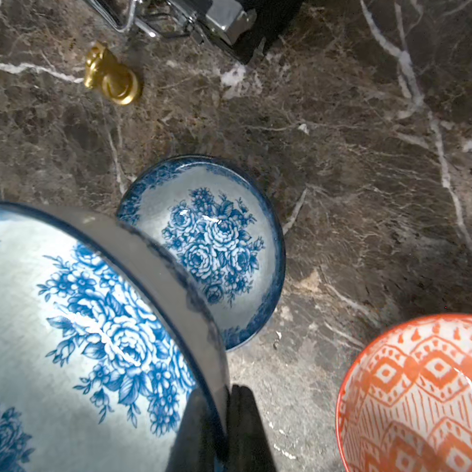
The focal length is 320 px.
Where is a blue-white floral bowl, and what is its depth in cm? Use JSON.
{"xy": [191, 202], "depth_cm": 20.2}
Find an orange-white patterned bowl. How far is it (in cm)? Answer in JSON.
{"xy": [471, 409], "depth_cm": 18.9}
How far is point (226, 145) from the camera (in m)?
0.245
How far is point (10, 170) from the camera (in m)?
0.316
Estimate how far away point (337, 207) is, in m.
0.221
